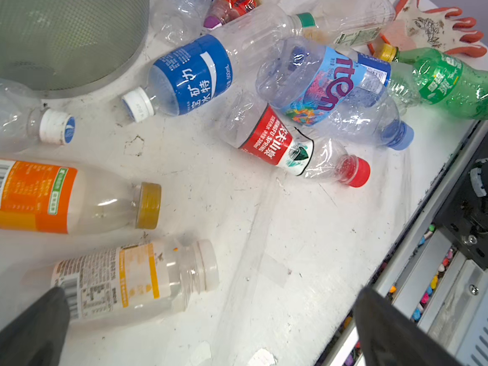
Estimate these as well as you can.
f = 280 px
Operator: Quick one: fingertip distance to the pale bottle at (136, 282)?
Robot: 0.140 m.
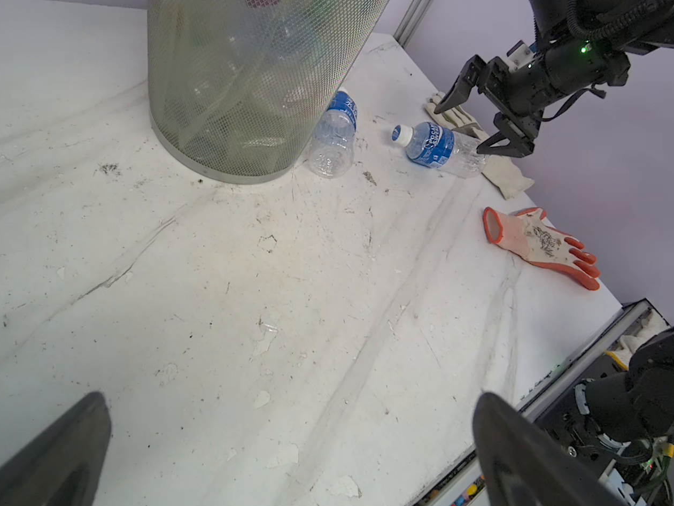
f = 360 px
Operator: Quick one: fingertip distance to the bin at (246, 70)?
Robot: 0.296 m.
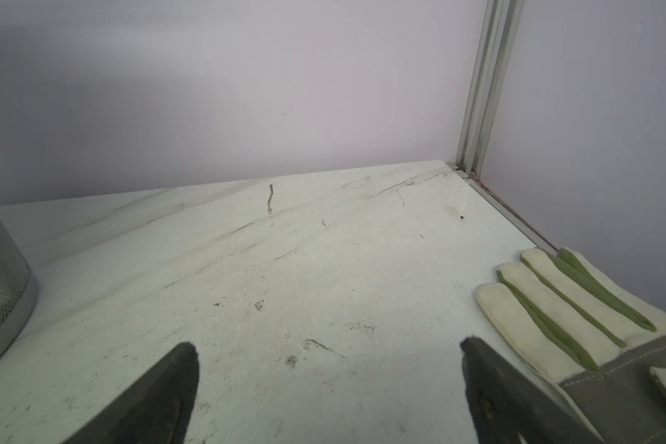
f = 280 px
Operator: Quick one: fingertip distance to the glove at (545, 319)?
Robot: 0.205 m.
